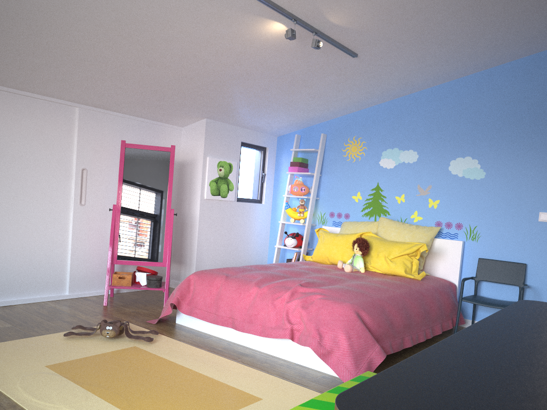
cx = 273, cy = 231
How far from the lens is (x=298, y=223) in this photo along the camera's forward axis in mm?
5289

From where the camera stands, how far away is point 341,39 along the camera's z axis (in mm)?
3500

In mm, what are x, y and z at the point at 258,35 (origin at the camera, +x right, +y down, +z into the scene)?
(-107, -1371, 3314)

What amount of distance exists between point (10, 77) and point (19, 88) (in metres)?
0.20

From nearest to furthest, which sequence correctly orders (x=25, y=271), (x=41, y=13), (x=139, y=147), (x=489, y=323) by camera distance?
(x=489, y=323) < (x=41, y=13) < (x=25, y=271) < (x=139, y=147)

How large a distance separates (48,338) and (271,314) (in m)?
1.49

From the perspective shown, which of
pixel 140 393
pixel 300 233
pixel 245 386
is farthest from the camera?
pixel 300 233

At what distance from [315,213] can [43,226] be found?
9.39ft

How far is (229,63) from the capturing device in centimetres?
370

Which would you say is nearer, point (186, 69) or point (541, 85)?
point (186, 69)

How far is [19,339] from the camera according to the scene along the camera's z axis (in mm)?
3092

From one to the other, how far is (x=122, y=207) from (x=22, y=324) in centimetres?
135

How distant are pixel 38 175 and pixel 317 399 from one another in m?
3.47

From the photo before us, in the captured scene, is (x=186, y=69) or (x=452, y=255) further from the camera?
(x=452, y=255)

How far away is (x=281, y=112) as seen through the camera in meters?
4.97

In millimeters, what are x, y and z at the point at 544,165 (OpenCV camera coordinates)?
(2324, -561, 4064)

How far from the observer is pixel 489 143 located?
4338 millimetres

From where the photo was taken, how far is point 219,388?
2.54 meters

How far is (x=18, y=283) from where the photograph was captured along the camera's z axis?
3.99 metres

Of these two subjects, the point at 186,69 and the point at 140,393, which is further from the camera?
the point at 186,69

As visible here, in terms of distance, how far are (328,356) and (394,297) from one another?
890 millimetres

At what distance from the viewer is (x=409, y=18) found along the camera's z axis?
3295 mm

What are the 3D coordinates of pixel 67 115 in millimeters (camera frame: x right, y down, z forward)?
(-1819, -1018, 4168)
